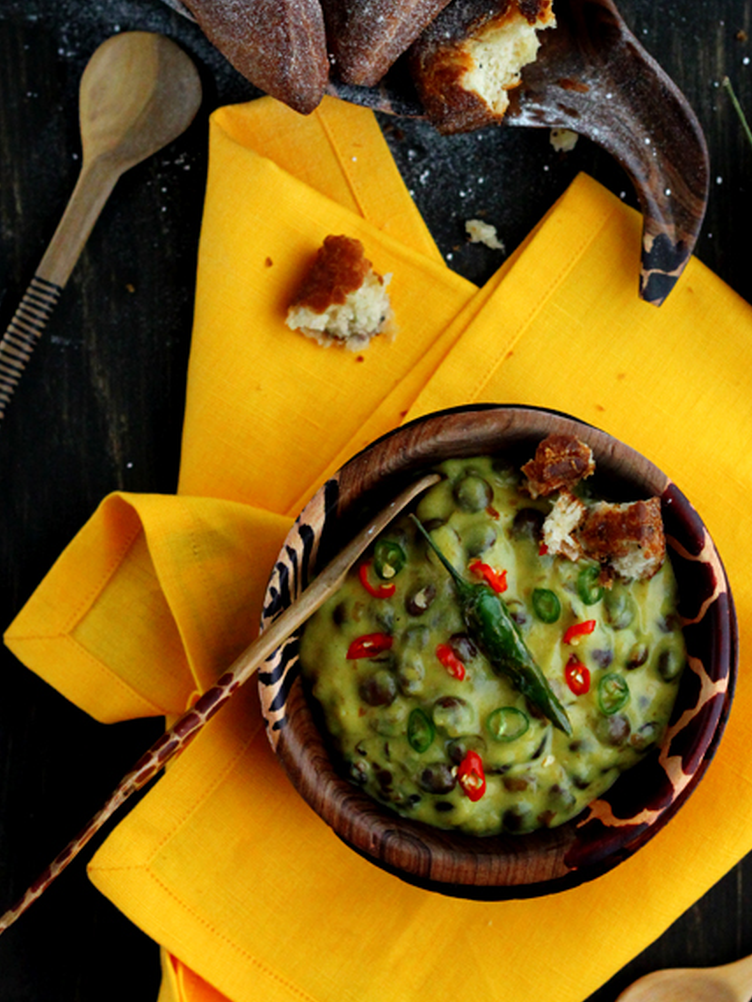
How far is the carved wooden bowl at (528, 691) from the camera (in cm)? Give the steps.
Endpoints: (497, 405), (497, 896)
True span ≈ 15.6 cm
Apparent span = 896 − 405 = 491 px
Focal length ≈ 2530 px
Depth = focal length × true span / apparent span = 2530 × 15.6 / 491 = 80.4 cm
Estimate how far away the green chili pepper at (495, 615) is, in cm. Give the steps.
Endpoints: (412, 516), (569, 735)
True span ≈ 8.3 cm
Apparent span = √((569 − 412)² + (735 − 516)²) = 269 px
Depth = focal length × true span / apparent span = 2530 × 8.3 / 269 = 78.1 cm
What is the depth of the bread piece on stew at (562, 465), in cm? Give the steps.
Endpoints: (527, 488), (588, 446)
True span ≈ 2.3 cm
Apparent span = √((588 − 527)² + (488 − 446)²) = 74 px
Depth = focal length × true span / apparent span = 2530 × 2.3 / 74 = 78.6 cm
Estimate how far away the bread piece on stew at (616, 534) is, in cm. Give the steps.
Endpoints: (578, 538), (664, 538)
True span ≈ 2.7 cm
Apparent span = 664 − 578 = 86 px
Depth = focal length × true span / apparent span = 2530 × 2.7 / 86 = 79.4 cm
